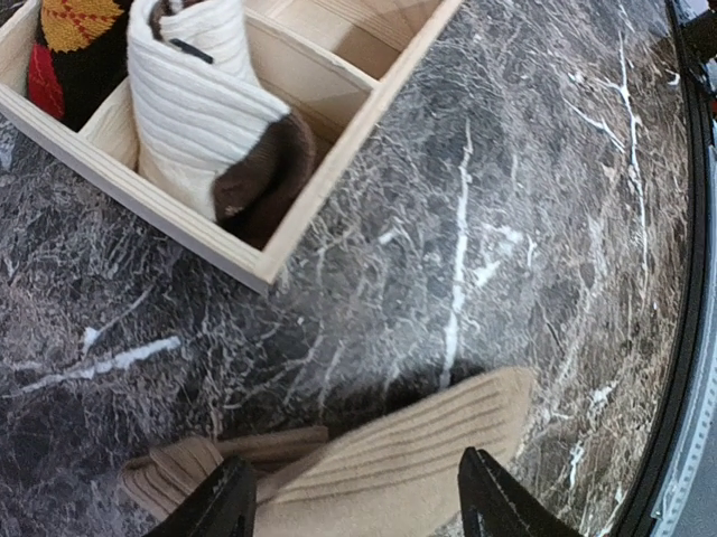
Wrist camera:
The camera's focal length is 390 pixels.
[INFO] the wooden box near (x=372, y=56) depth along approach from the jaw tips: 155 millimetres
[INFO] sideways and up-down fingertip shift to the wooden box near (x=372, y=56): 9 millimetres right / 117 millimetres up
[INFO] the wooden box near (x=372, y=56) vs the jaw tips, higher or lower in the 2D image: higher
